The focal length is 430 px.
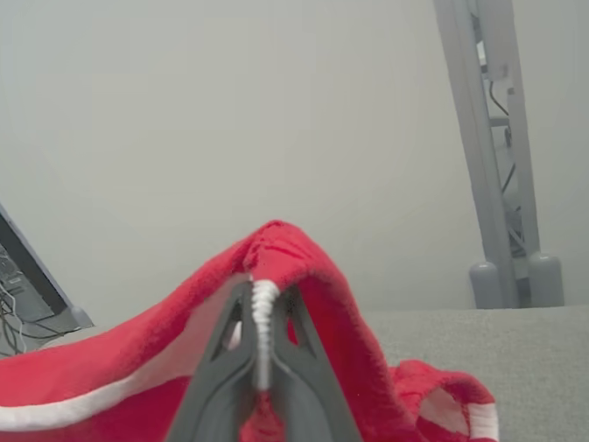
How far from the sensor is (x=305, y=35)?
550 millimetres

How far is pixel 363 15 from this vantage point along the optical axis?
1.700ft

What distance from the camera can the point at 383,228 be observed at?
0.65 m

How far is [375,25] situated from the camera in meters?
0.52

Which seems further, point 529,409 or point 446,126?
point 446,126

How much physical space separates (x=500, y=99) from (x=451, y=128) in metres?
0.06

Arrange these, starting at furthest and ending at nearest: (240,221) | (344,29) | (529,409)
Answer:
(240,221)
(344,29)
(529,409)

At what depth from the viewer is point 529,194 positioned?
0.56 m

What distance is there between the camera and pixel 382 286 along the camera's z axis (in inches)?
27.38

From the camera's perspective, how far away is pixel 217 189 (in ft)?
2.33

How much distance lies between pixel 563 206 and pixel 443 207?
13.8 cm

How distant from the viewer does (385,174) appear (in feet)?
1.99

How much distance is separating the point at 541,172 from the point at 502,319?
0.838 ft

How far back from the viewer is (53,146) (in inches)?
30.36

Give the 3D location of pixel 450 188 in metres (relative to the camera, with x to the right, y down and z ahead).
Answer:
(0.203, -0.042, 0.586)

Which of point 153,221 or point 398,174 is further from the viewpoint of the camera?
point 153,221

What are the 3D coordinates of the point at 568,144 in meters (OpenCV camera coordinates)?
(0.315, -0.088, 0.520)

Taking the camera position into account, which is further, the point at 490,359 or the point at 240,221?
the point at 240,221

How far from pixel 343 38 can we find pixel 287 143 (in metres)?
0.16

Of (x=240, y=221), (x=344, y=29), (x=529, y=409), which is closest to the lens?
(x=529, y=409)

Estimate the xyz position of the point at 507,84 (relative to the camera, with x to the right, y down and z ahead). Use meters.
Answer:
(0.243, -0.157, 0.513)

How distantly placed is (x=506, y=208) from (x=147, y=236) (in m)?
0.61

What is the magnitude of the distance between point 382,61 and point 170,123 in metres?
0.34
